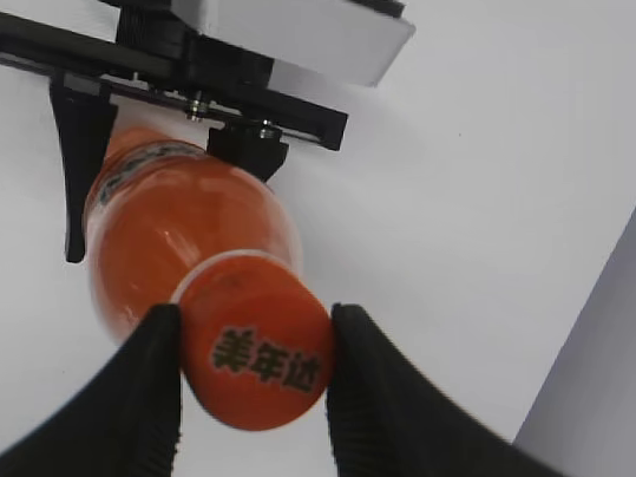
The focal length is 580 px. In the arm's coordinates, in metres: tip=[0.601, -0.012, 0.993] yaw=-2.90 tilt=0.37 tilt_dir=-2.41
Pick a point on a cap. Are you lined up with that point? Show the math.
Cap: pixel (255, 364)
Going straight down, the gripper lands at: (258, 351)
Error right in the picture: about -0.005 m
Error up in the picture: about 0.004 m
Picture right, in the arm's axes = (cos(yaw), sin(yaw)) = (cos(-2.90), sin(-2.90)) = (-0.971, -0.239)
Picture up, in the arm's axes = (-sin(yaw), cos(yaw)) = (0.239, -0.971)
Move = error right * picture right + error up * picture up = -0.005 * (-0.971, -0.239) + 0.004 * (0.239, -0.971) = (0.006, -0.003) m
New position = tip + move = (0.601, -0.012) + (0.006, -0.003) = (0.607, -0.015) m
Length of the move = sqrt(0.006^2 + (-0.003)^2) = 0.007 m
Lined up (within 0.02 m)? 0.007 < 0.02, so yes
